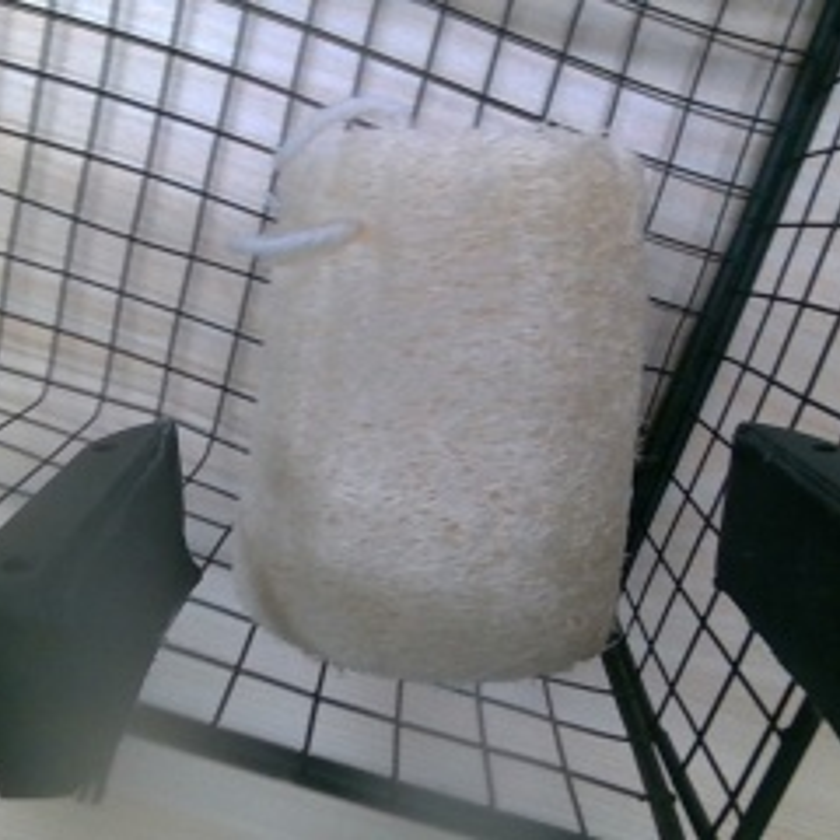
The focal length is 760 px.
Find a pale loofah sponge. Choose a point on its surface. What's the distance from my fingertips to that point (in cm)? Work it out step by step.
Where the fingertips would meet: pixel (444, 463), depth ≈ 11.2 cm
Pale loofah sponge: pixel (432, 523), depth ≈ 10.6 cm
Forward = object depth - fingertip depth = 10.6 - 11.2 = -0.6 cm
Right of the fingertips ≈ -0.2 cm
Down from the fingertips ≈ 0.8 cm
Straight-line distance = √(forward² + right² + down²) = √((-0.6)² + (-0.2)² + 0.8²) = 1.0 cm
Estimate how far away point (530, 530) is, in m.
0.106
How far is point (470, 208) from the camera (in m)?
0.101
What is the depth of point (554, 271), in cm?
10.2
